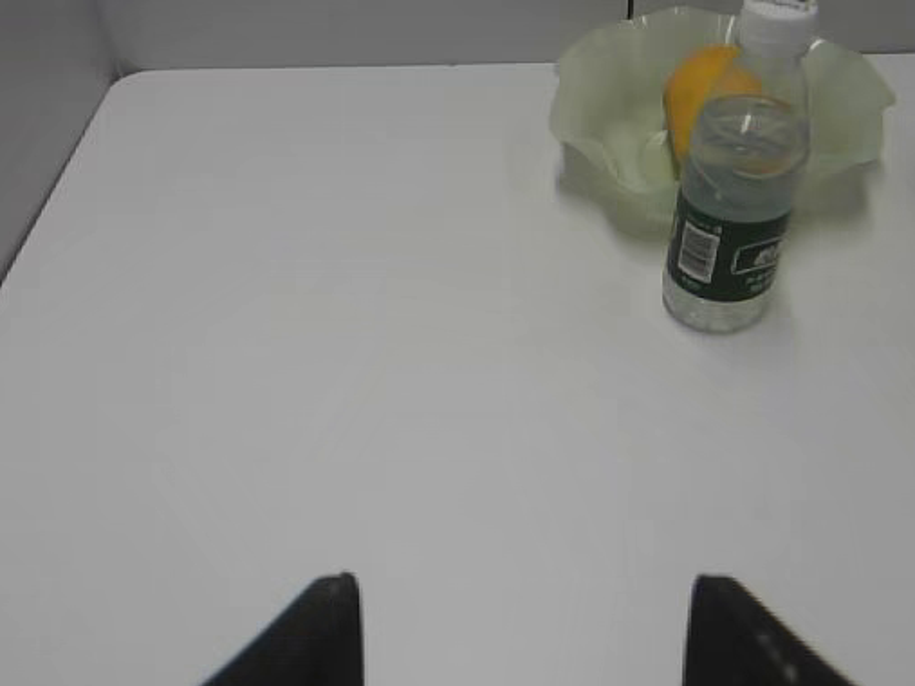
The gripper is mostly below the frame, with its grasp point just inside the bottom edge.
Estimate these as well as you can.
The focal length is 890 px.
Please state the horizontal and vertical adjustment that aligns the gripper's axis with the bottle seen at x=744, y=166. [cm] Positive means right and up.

+10.7, +3.0

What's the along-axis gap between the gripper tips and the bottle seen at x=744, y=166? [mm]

326

